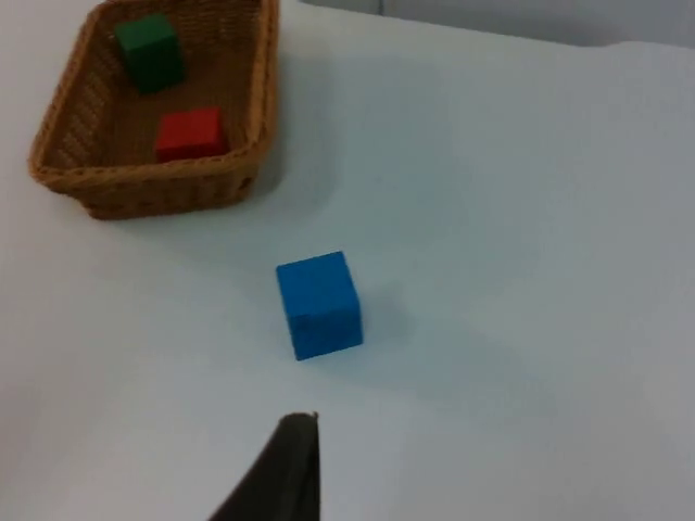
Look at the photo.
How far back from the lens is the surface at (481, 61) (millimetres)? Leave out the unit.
686
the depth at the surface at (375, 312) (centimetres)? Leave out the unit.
48.7
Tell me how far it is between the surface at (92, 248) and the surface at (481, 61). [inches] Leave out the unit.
16.7
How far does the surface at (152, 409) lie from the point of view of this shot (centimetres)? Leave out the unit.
44.7
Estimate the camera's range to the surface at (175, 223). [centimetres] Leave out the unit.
56.2
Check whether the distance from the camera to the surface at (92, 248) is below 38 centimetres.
nope
